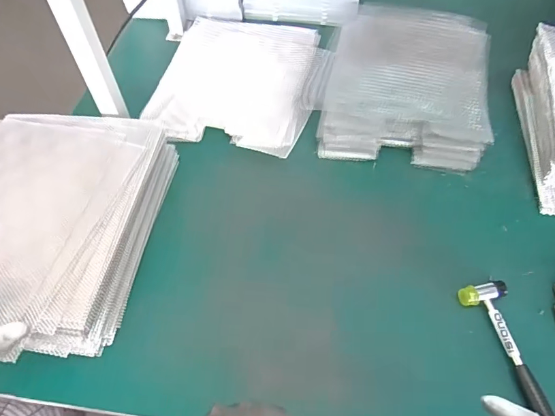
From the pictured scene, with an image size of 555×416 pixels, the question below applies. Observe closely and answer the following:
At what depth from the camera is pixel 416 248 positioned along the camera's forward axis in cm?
62.4

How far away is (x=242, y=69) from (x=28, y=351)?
596 millimetres

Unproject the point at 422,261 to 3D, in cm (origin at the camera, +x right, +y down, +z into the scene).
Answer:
(21.9, 8.1, 61.3)

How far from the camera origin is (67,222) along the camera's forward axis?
0.559 m

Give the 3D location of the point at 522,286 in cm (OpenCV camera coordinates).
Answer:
(34.0, 10.9, 55.6)

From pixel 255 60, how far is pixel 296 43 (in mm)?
97

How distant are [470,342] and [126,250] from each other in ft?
1.581

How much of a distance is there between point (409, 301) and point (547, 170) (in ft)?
1.009

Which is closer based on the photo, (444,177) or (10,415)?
(444,177)

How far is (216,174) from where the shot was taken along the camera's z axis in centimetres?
70.3

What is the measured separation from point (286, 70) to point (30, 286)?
22.44 inches

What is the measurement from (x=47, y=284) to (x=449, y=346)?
52.8cm

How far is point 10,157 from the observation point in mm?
640

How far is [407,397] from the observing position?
0.576 meters

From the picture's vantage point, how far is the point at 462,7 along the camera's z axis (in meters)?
1.115

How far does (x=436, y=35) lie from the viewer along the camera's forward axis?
0.784 metres

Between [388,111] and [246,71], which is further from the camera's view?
[246,71]

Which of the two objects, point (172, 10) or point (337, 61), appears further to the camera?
point (172, 10)

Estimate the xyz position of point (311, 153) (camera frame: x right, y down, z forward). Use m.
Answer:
(0.060, -0.094, 0.717)

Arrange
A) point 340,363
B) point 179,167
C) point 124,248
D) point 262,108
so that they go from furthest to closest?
point 262,108
point 179,167
point 340,363
point 124,248

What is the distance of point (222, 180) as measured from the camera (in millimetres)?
700

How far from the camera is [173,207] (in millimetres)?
656

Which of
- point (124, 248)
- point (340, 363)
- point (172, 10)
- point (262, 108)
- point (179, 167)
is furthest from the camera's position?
point (172, 10)
